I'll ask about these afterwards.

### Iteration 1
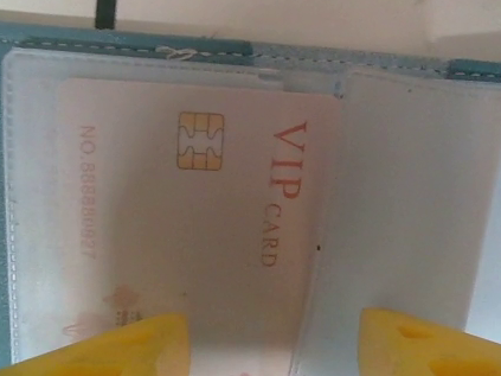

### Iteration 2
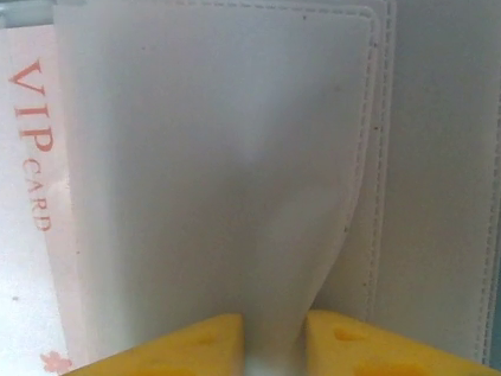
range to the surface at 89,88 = 3.3 in
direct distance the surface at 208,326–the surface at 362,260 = 1.2 in
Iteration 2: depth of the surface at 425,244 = 3.3 in
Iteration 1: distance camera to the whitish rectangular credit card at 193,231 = 3.7 in
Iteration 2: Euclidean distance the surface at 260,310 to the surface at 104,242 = 1.3 in
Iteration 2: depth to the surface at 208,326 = 3.3 in
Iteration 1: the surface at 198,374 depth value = 4.0 in
